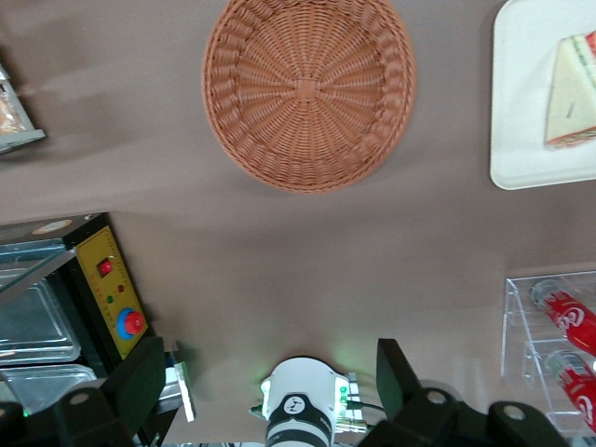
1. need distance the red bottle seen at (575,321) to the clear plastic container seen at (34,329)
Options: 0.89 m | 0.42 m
0.89 m
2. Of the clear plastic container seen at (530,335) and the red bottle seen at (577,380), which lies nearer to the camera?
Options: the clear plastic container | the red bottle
the red bottle
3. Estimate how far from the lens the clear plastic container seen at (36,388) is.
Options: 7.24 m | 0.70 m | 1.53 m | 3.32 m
0.70 m
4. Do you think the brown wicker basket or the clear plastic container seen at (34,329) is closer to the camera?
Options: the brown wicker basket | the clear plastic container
the brown wicker basket
